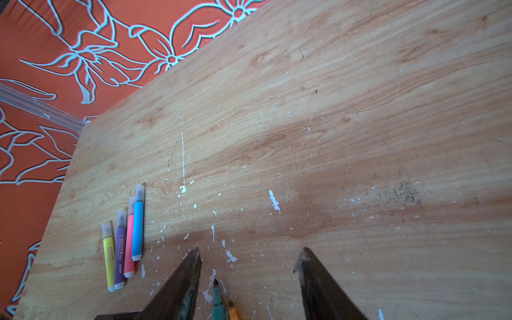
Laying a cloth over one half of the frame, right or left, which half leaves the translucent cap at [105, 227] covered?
Left.

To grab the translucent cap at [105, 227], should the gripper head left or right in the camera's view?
Left.

